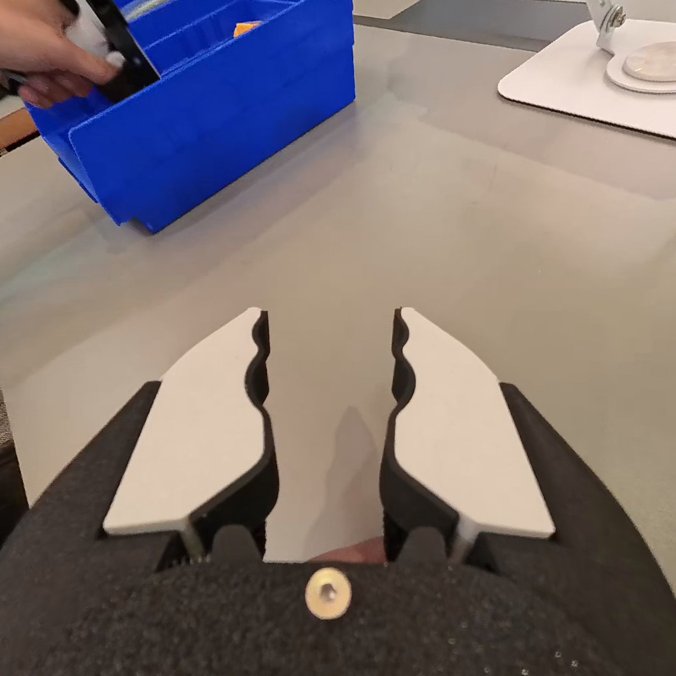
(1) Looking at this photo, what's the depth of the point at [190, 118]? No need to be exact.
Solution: 30 cm
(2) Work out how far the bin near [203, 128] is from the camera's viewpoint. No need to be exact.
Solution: 31 cm
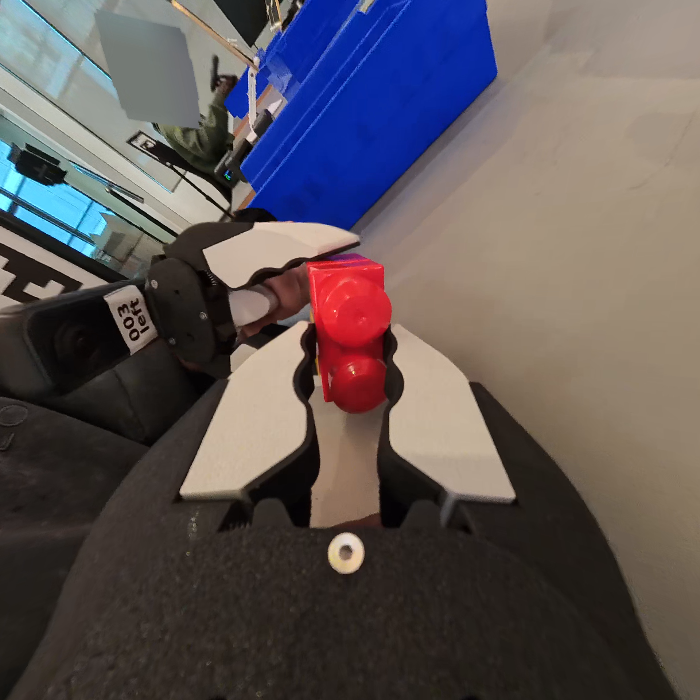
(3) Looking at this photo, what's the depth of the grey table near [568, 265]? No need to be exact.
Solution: 17 cm
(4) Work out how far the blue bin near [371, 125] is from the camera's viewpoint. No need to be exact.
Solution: 28 cm
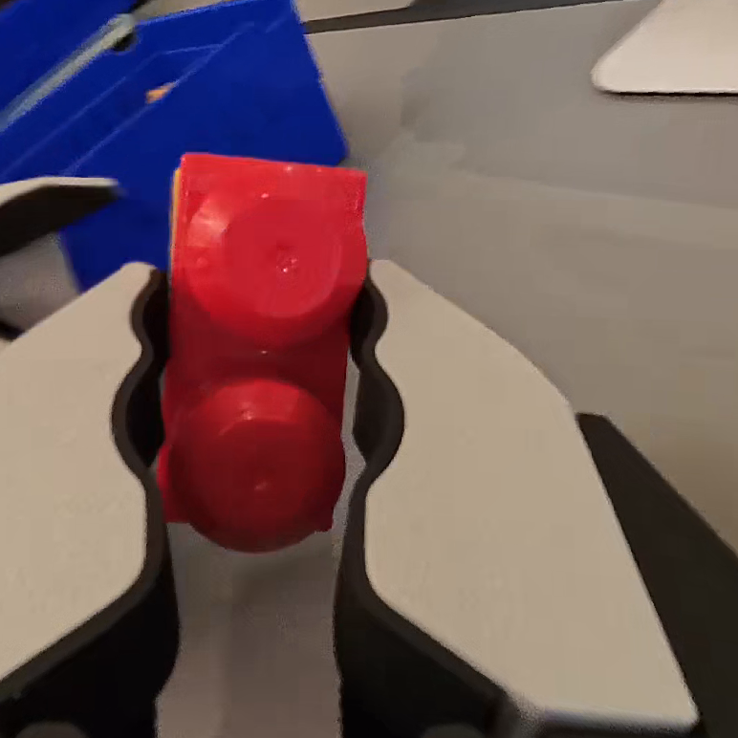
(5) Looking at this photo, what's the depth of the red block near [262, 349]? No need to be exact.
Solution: 12 cm
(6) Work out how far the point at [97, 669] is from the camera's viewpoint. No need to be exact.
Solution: 7 cm
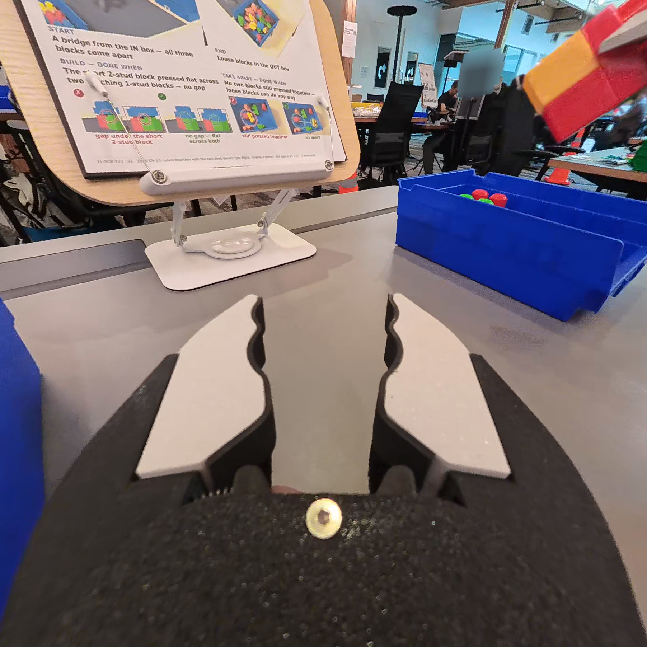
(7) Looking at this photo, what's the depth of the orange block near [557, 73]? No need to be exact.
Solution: 22 cm
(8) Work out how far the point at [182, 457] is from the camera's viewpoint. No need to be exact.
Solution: 6 cm
